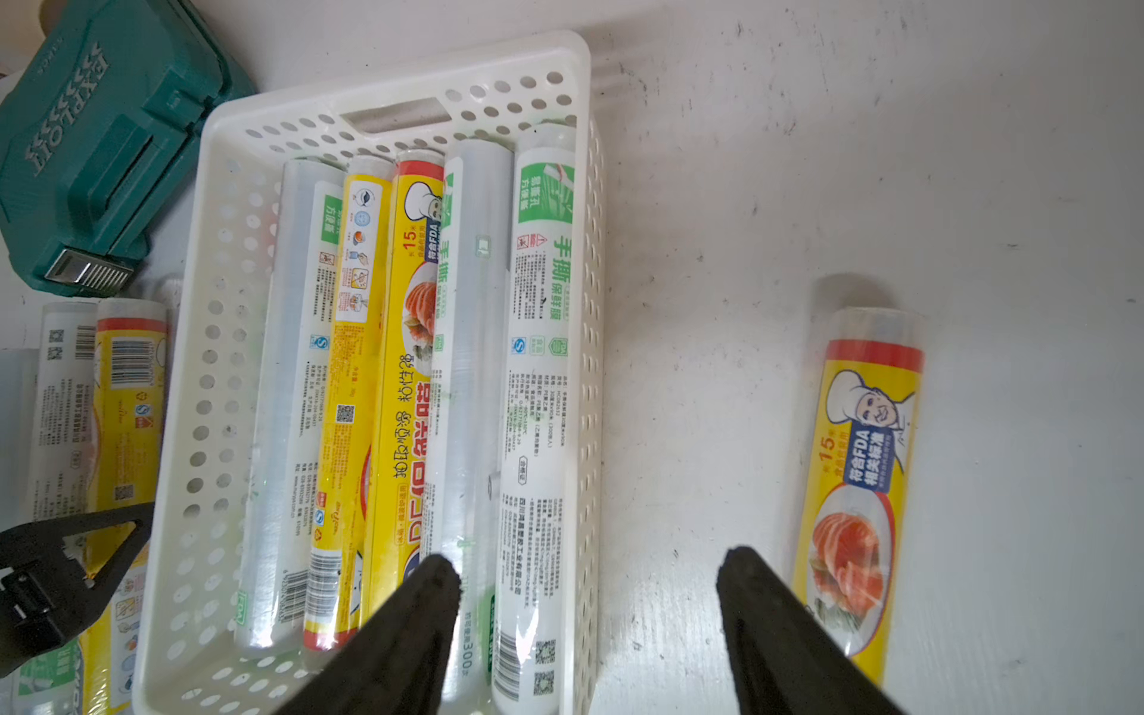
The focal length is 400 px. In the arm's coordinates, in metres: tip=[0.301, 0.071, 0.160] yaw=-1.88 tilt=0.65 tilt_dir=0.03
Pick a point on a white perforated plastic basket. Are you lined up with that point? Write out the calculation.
White perforated plastic basket: at (506, 85)
Where the gripper would land if lowered straight down: (642, 481)
Error right in the picture: about -0.062 m
Error up in the picture: about 0.200 m
Picture right, in the arm's axes = (cos(yaw), sin(yaw)) = (cos(-1.88), sin(-1.88)) = (-0.304, -0.953)
Picture up, in the arm's axes = (-sin(yaw), cos(yaw)) = (0.953, -0.304)
Move = error right * picture right + error up * picture up = -0.062 * (-0.304, -0.953) + 0.200 * (0.953, -0.304) = (0.209, -0.002) m
Goal = tip + move = (0.301, 0.071) + (0.209, -0.002) = (0.510, 0.069) m
Length of the move = sqrt(0.209^2 + (-0.002)^2) = 0.209 m
Lined up (within 0.02 m)? 0.209 >= 0.02, so no
